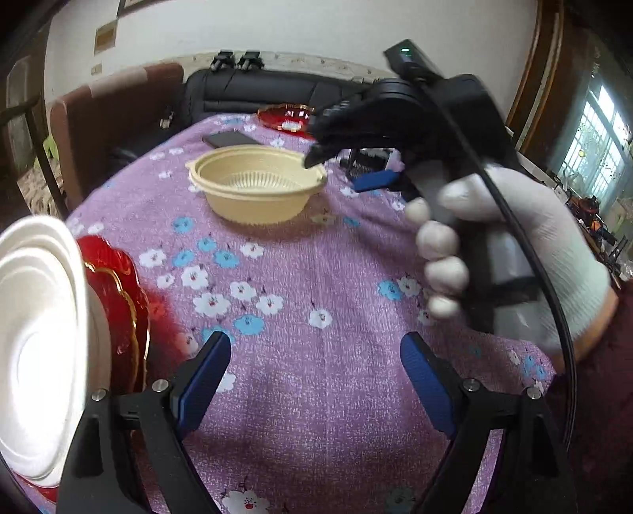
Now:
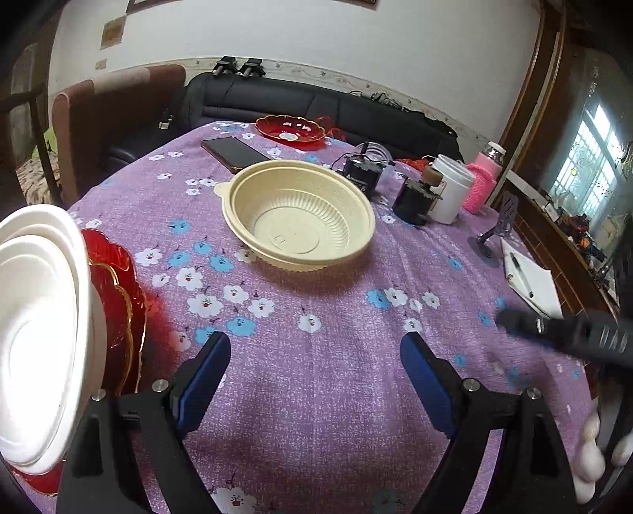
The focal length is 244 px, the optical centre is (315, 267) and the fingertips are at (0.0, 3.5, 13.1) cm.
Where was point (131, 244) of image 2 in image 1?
[135, 246]
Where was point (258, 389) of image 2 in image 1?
[269, 390]
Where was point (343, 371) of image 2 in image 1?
[356, 367]
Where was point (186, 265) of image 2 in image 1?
[191, 264]
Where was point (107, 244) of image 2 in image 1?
[108, 248]
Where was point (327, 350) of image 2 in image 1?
[339, 346]
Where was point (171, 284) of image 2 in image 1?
[176, 285]
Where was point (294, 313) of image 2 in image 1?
[303, 308]
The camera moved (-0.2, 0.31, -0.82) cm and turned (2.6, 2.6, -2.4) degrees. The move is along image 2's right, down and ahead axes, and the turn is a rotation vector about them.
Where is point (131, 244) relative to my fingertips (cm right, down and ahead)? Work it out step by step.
Same point in image 1: (135, 246)
Lens distortion: too large to triangulate
Depth ~ 19.4 cm
Right of the camera ~ -18.7 cm
Down from the camera ~ -2.3 cm
From the fingertips = (right, down, depth) - fingertips = (-18.7, -2.3, 19.4) - (0.0, 3.5, 13.1) = (-18.7, -5.8, 6.3) cm
If I closed now, would that point be between the fingertips? no
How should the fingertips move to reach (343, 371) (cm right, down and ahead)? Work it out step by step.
Same point in image 1: (356, 367)
Lens distortion: small
Corrected for the turn = (356, 367) rotated by (-2.6, -2.6, 2.4) degrees = (341, 381)
Disparity in y = 381 - 371 = 10 px
Pixels from centre = 381 - 267 = 114 px
Depth = (focal length * move down - pixels from centre * move ahead) / disparity = (244 * 0.31 - 114 * (-0.82)) / 10 = (75.64 - (-93.48)) / 10 = 169.12 / 10 = 16.9 cm
Right of the camera ~ 2.1 cm
Down from the camera ~ 7.8 cm
From the fingertips = (right, down, depth) - fingertips = (2.1, 7.8, 16.9) - (0.0, 3.5, 13.1) = (2.1, 4.3, 3.8) cm
If I closed now, would that point be between the fingertips? no
